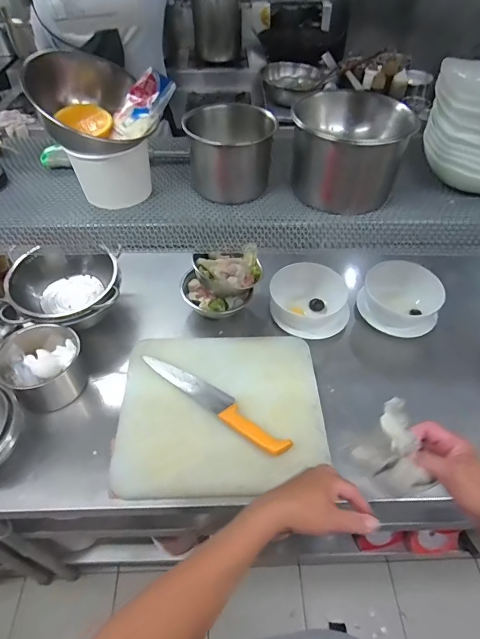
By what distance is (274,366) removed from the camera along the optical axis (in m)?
0.825

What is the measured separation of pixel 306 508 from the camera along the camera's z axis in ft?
1.438

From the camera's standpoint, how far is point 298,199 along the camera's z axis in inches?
21.86

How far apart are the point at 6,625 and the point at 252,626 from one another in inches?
30.12

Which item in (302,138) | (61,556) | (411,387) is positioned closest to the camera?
(302,138)

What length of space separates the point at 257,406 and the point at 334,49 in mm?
2358

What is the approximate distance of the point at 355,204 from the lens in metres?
0.533

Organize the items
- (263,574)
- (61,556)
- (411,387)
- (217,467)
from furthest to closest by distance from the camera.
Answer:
(263,574) > (61,556) > (411,387) > (217,467)

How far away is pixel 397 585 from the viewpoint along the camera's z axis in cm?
133.7

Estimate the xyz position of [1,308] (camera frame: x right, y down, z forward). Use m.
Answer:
(-0.505, -0.024, 0.844)

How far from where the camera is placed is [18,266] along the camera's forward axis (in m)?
0.875

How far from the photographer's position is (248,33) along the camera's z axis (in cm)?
215.3

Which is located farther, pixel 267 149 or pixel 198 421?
pixel 198 421

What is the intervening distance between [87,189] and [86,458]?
48.7 cm

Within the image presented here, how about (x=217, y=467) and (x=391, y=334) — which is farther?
(x=391, y=334)

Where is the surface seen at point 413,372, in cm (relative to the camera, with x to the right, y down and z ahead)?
(40.0, 12.3, 91.8)

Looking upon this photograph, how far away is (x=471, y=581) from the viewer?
1248mm

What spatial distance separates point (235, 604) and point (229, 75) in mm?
2343

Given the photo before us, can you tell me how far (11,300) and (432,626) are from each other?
1546mm

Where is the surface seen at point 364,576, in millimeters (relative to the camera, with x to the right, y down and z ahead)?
(422, 875, 1356)

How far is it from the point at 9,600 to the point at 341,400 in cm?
126.7

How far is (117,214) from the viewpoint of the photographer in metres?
0.530

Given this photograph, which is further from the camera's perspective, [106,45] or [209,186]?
[106,45]
